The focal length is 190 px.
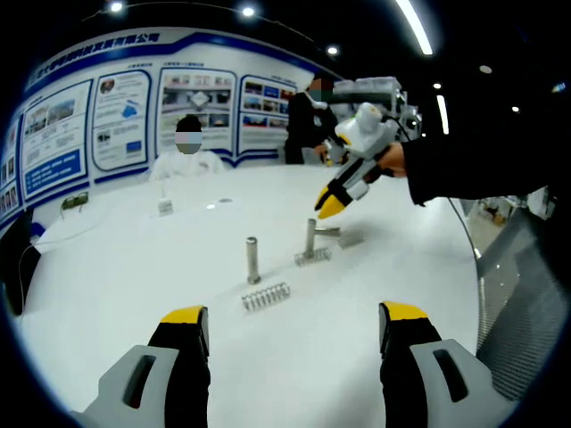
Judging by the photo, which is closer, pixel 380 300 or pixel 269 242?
pixel 380 300

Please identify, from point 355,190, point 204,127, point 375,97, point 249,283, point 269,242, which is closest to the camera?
point 249,283

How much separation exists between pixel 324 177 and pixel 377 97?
2104mm

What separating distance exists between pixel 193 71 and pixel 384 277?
94.39 inches

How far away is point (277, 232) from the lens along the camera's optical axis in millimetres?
344

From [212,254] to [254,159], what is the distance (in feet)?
7.73

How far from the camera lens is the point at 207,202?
18.87 inches

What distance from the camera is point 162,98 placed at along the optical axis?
1.34m

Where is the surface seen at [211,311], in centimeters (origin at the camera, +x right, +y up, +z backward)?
(-8.0, -9.5, -16.5)

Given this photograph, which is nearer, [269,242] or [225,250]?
[225,250]

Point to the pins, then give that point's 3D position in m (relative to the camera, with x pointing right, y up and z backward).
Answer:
[252, 259], at (-0.041, -0.044, -0.201)

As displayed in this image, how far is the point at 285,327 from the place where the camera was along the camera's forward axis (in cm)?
15.7

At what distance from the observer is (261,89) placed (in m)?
2.07

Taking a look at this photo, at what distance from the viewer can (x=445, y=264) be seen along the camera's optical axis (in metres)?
0.25

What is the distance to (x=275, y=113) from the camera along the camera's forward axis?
2.36 metres

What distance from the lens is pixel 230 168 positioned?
224.0cm

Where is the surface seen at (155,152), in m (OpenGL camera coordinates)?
(-1.405, 0.699, -1.528)

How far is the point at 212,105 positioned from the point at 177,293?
2.23m
